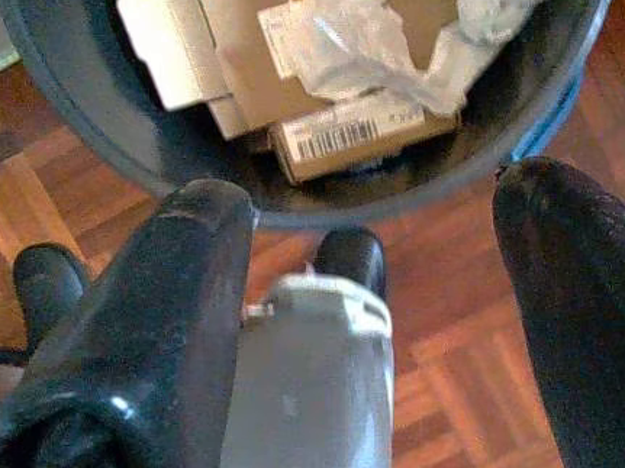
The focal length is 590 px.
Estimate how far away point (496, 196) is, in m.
0.10
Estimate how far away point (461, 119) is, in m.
0.34
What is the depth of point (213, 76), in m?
0.33
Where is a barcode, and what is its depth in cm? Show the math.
Location: (350, 131)
Endpoints: (299, 151), (376, 126)
Size in pixels = sqrt((376 - 299)^2 + (151 - 126)^2) = 81 px
True size: about 4.6 cm
Depth = focal length * true size / size in pixels = 590 * 4.6 / 81 = 33.5 cm
